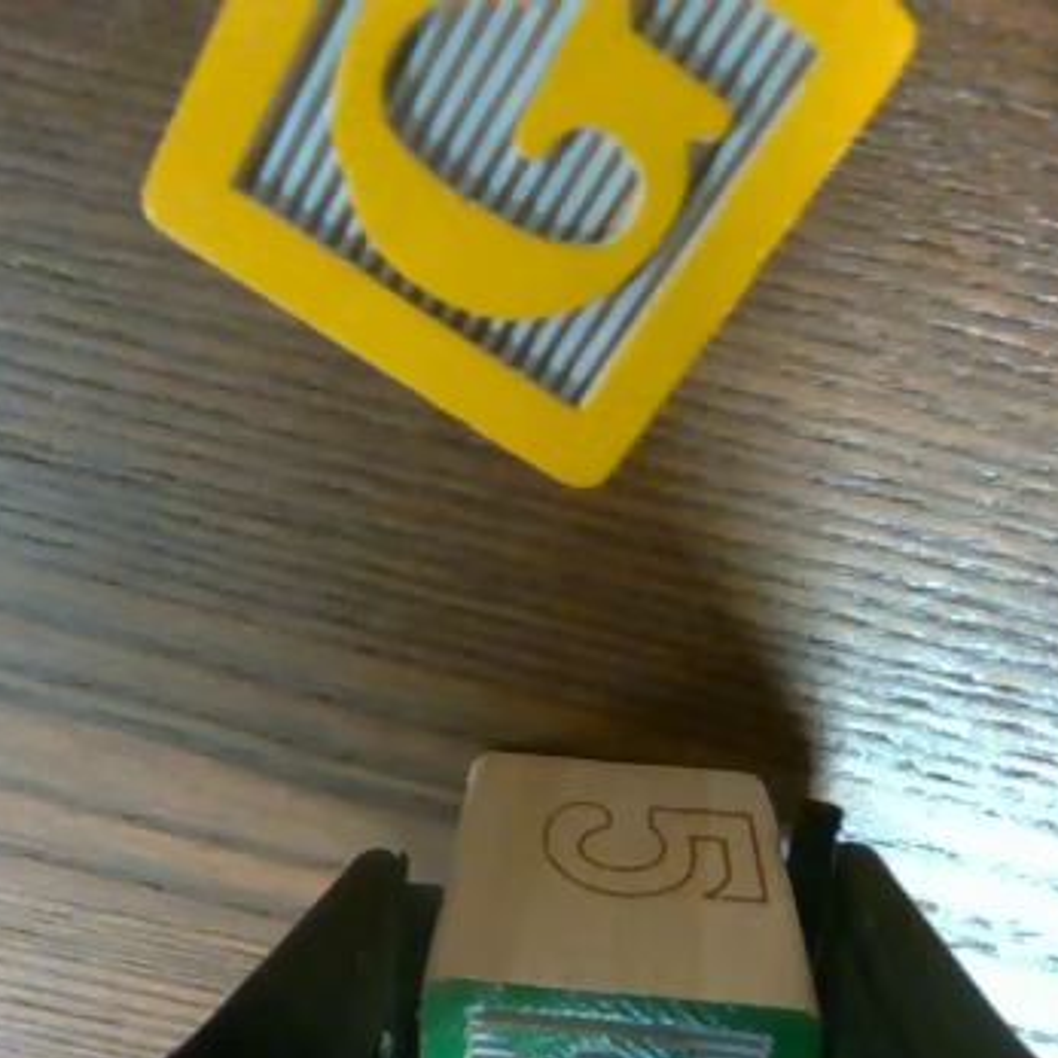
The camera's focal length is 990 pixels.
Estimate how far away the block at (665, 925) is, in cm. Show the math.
Actual span: about 2.8 cm
Edges: (440, 925), (797, 925)
Span in pixels = 797 - 440 = 357 px
Distance from the camera = focal length * actual span / span in pixels = 990 * 2.8 / 357 = 7.8 cm
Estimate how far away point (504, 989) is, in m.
0.072
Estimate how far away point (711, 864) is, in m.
0.084
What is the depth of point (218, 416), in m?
0.092
